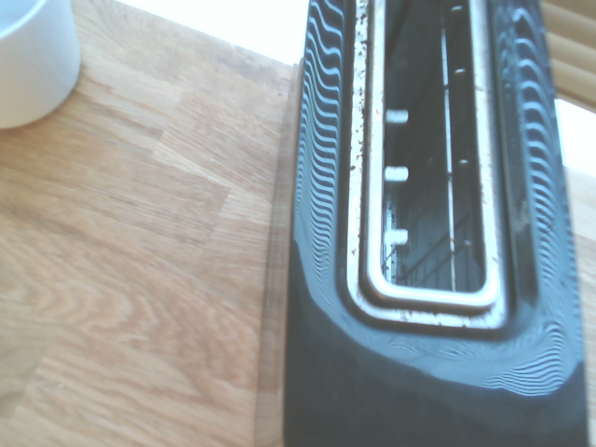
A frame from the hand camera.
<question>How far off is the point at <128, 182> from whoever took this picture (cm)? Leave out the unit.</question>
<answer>32.0</answer>
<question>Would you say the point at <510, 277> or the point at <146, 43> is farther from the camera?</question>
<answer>point at <146, 43></answer>
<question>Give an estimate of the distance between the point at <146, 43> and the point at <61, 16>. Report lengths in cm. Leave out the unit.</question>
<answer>7.0</answer>
